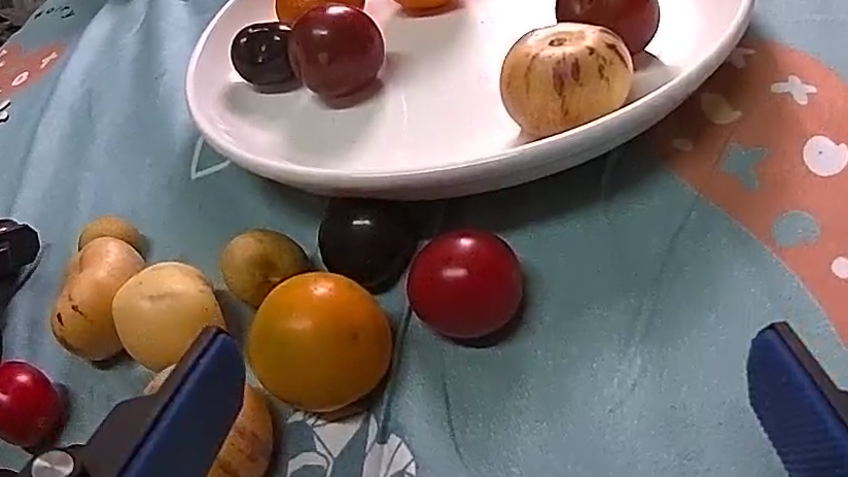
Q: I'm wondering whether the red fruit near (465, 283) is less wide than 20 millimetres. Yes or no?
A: No.
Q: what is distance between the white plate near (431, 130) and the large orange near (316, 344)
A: Best guess: 109 millimetres.
